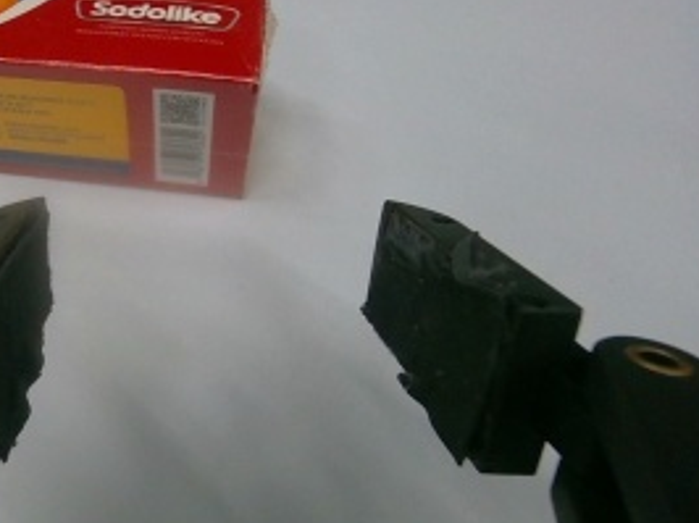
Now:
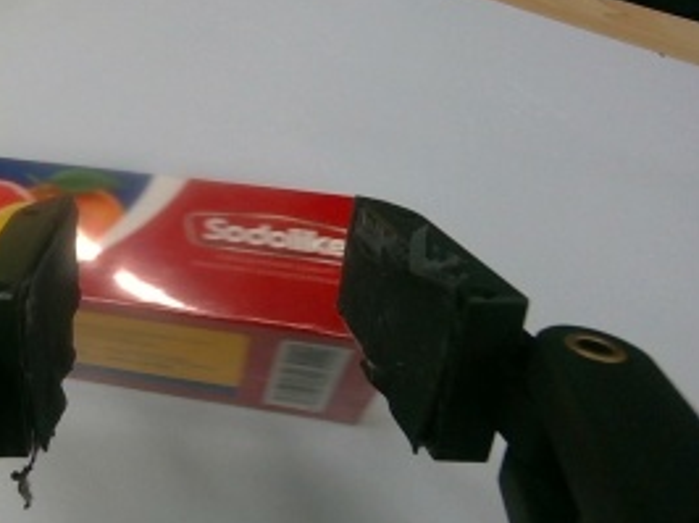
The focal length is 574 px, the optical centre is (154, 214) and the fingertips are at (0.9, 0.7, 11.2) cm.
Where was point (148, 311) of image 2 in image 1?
[34, 69]
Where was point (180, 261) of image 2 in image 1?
[64, 31]
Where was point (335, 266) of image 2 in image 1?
[208, 32]
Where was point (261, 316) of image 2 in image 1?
[133, 66]
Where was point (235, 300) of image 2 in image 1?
[111, 56]
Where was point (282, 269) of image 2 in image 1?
[157, 33]
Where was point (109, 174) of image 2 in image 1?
out of view
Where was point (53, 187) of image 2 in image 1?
out of view
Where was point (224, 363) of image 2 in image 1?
[110, 130]
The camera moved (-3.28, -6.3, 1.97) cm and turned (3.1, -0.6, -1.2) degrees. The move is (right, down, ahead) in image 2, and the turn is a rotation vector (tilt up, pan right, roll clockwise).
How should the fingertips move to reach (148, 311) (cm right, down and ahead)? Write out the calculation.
Match in image 1: (34, 69)
Lens distortion: small
Without the rotation = (34, 69) rotated by (-3.1, 0.6, 1.2) degrees = (44, 100)
Parallax in y = 100 - 311 = -211 px
Pixels from centre = 100 - 214 = -114 px
Depth = (focal length * move down - pixels from centre * move ahead) / parallax = (574 * (-6.3) - (-114) * 1.97) / (-211) = (-3616.2 - (-224.58)) / (-211) = -3391.62 / (-211) = 16.1 cm
Right of the camera = (x - centre x) * depth / focal length = (148 - 154) * 16.1 / 574 = -0.2 cm
Down from the camera = (y - centre y) * depth / focal length = (311 - 214) * 16.1 / 574 = 2.7 cm
Offset = (right, down, depth) - fingertips = (-0.2, 2.7, 16.1) - (0.9, 0.7, 11.2) = (-1.1, 2.0, 4.9) cm
Would closing now pinch that exact spot? no
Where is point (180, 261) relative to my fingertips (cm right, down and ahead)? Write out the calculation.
Match in image 1: (64, 31)
Lens distortion: small
Without the rotation = (64, 31) rotated by (-3.1, 0.6, 1.2) degrees = (75, 63)
Parallax in y = 63 - 261 = -198 px
Pixels from centre = 63 - 214 = -151 px
Depth = (focal length * move down - pixels from centre * move ahead) / parallax = (574 * (-6.3) - (-151) * 1.97) / (-198) = (-3616.2 - (-297.47)) / (-198) = -3318.73 / (-198) = 16.8 cm
Right of the camera = (x - centre x) * depth / focal length = (180 - 154) * 16.8 / 574 = 0.8 cm
Down from the camera = (y - centre y) * depth / focal length = (261 - 214) * 16.8 / 574 = 1.4 cm
Offset = (right, down, depth) - fingertips = (0.8, 1.4, 16.8) - (0.9, 0.7, 11.2) = (-0.1, 0.7, 5.6) cm
Would closing now pinch that exact spot? no
